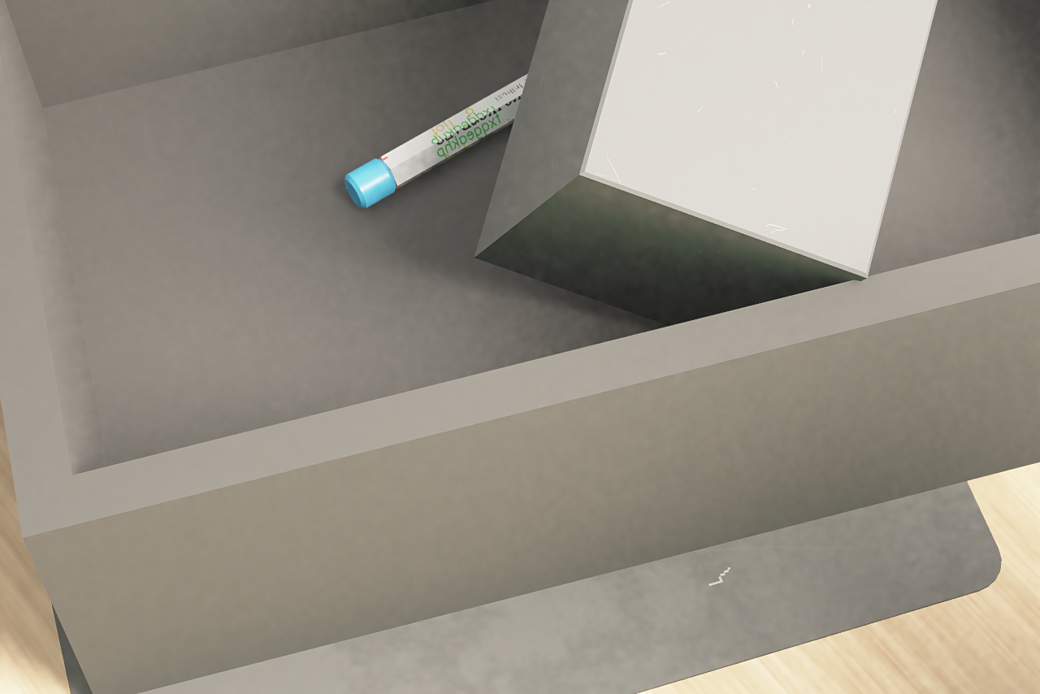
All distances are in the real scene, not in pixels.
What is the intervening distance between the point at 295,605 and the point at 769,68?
164mm

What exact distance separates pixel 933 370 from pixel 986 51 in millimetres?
148

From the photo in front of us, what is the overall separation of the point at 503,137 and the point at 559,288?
0.177 ft

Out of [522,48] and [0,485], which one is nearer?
[0,485]

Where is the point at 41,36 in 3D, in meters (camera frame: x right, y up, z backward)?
(-0.128, 0.083, -0.715)

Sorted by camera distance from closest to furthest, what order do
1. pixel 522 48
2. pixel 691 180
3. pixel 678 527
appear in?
pixel 691 180
pixel 678 527
pixel 522 48

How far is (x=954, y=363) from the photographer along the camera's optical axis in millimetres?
602

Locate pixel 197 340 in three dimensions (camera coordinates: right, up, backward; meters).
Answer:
(-0.083, 0.002, -0.686)

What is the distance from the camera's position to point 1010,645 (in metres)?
0.618

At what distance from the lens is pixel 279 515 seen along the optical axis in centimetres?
58.5

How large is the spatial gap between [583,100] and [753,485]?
101mm

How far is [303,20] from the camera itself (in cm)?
73.4

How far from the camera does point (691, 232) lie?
0.589 m

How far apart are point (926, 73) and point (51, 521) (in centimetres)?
27.9

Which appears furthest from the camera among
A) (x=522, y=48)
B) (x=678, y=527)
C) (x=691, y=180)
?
(x=522, y=48)

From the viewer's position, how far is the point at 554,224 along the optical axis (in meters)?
0.611

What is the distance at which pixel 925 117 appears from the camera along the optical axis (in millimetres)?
708

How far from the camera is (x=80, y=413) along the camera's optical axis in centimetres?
63.0

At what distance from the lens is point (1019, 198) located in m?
0.690

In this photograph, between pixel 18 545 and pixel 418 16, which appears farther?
pixel 418 16

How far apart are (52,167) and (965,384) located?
0.854 ft

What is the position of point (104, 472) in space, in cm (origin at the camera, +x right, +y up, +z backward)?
(-9.0, -2.7, -57.7)

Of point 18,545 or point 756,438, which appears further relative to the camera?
point 18,545
